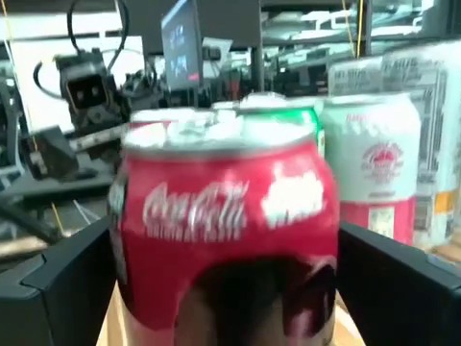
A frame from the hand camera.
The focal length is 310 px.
> The green Sprite can at pixel (267, 105) sits on which side of the fingers, left or right?
Looks like right.
> How much do I need to move up or down, in my own frame, to center the gripper on the green Sprite can at pixel (267, 105)? A rough figure will do.
0.03 meters up.
> Report the distance the green Sprite can at pixel (267, 105) lies ahead of the fingertips along the gripper's heading. A rough figure will do.
Roughly 0.10 meters ahead of the tips.
> From where the fingers are now, what move reaches the red can at pixel (225, 202)? Give all three directions. A rough figure will do.
Roughly 0.00 meters to the left, 0.03 meters up and 0.03 meters back.
